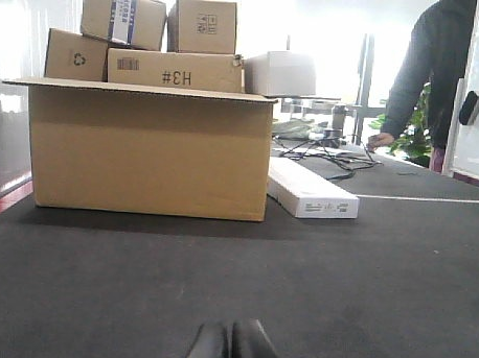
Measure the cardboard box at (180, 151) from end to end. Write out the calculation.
Actual size ≈ 43.7 cm
Edge pixels: (30, 141), (268, 158)
Apparent size = √((268 - 30)² + (158 - 141)²) = 239 px
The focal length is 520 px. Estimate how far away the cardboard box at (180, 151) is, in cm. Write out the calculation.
Depth = focal length × actual size / apparent size = 520 × 43.7 / 239 = 95.1 cm
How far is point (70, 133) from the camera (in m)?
0.940
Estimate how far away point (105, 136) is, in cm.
94.3
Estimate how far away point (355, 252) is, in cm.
87.1
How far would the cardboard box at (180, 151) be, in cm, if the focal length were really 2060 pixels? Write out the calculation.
Depth = focal length × actual size / apparent size = 2060 × 43.7 / 239 = 376.7 cm
